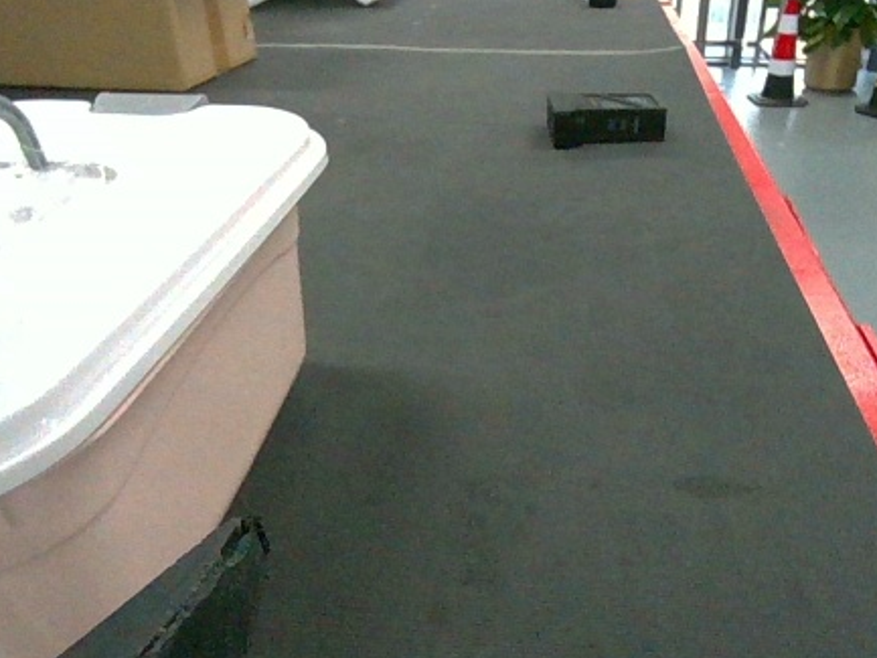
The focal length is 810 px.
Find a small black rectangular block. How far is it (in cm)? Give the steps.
Location: (606, 120)
Edges: (545, 121), (667, 121)
Apparent size = 667 − 545 = 122 px
True size ≈ 14.8 cm
Depth = focal length × true size ÷ apparent size = 810 × 14.8 ÷ 122 = 98.3 cm
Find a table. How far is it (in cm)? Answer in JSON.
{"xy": [562, 381], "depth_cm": 52.8}
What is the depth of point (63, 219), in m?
0.33
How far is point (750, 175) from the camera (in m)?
0.88
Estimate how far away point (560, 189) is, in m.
0.84
